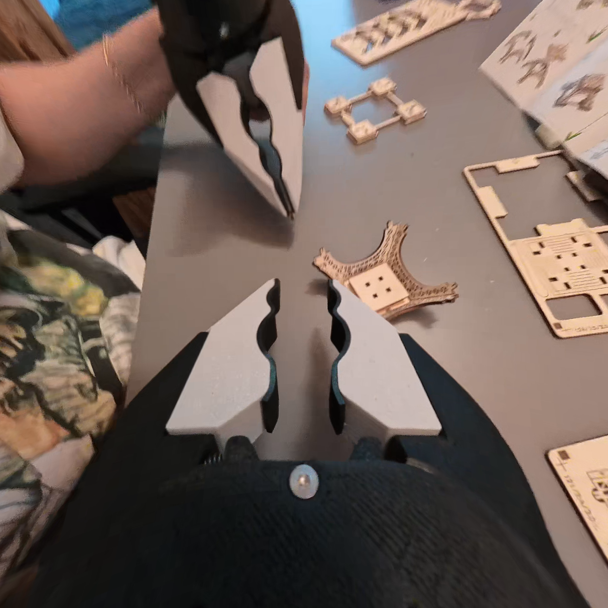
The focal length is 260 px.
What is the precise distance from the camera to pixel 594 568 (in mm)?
122

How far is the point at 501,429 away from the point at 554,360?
0.06 metres

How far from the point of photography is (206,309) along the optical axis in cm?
21.3

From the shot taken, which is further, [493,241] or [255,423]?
[493,241]

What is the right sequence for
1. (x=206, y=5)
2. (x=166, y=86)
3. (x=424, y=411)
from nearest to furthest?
(x=424, y=411)
(x=206, y=5)
(x=166, y=86)

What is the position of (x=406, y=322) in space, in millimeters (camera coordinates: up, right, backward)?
(-14, 75, -186)

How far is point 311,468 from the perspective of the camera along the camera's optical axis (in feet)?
0.17

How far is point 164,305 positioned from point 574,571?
29.7 centimetres

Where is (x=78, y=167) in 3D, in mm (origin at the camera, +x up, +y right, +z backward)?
(142, -233, -264)

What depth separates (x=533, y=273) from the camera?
187 millimetres

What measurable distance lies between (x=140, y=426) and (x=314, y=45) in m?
0.52

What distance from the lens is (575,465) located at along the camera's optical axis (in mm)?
138

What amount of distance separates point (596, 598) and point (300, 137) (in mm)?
296

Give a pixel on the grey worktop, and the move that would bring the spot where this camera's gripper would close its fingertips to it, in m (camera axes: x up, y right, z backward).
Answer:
[329, 204], offset (0.082, 0.024, -0.092)

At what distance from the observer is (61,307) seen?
20.8 cm

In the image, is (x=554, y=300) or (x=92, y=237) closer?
(x=554, y=300)

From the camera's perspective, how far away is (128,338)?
220 millimetres

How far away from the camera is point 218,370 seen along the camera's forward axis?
78 mm
